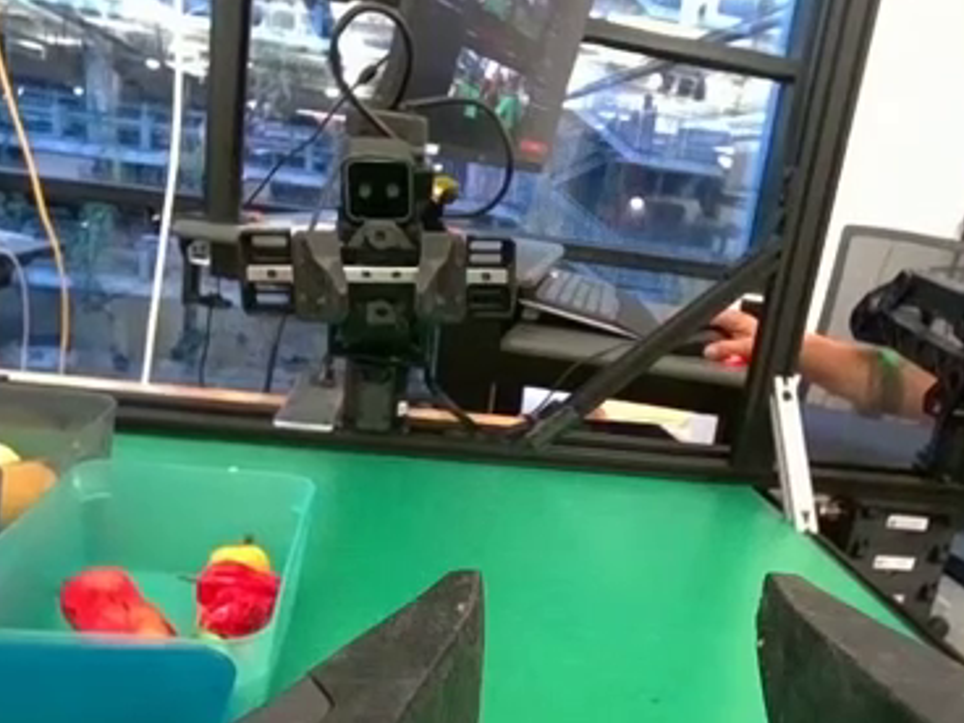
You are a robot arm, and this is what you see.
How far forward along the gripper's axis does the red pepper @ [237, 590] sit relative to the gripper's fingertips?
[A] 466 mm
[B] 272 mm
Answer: [B] 272 mm
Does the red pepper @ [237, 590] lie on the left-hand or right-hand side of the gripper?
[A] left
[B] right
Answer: [A] left
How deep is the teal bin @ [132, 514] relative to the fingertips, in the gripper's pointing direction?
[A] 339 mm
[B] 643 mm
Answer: [A] 339 mm
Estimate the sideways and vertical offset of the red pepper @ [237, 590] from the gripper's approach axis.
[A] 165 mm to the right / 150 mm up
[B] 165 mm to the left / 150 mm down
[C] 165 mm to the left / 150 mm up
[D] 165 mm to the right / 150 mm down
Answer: [B] 165 mm to the left / 150 mm down
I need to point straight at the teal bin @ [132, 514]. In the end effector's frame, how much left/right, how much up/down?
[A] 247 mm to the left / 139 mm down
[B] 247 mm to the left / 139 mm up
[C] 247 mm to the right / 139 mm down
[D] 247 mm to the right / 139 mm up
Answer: [A] 247 mm to the left / 139 mm down
